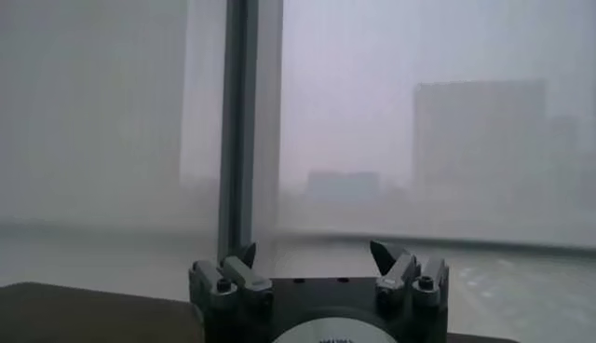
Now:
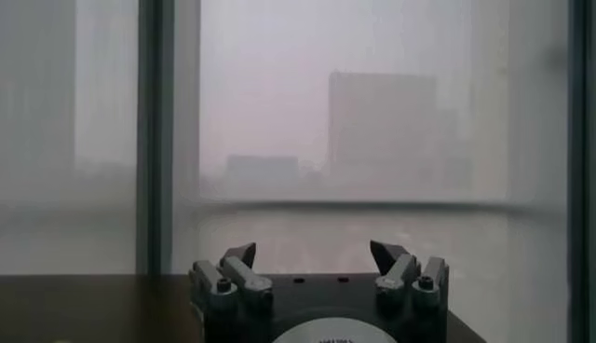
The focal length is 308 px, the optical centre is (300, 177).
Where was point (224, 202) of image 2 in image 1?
[302, 234]
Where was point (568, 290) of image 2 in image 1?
out of view
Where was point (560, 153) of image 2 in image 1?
out of view
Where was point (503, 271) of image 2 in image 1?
out of view
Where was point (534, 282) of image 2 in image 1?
out of view
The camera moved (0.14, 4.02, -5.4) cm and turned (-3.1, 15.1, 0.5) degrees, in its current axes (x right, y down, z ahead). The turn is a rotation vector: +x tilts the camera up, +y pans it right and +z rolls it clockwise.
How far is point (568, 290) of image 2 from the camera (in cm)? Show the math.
In image 1: out of view, so can't triangulate
Depth by eye ≈ 91.9 cm
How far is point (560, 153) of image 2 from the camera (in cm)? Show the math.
In image 1: out of view, so can't triangulate
Depth by eye ≈ 94.8 cm
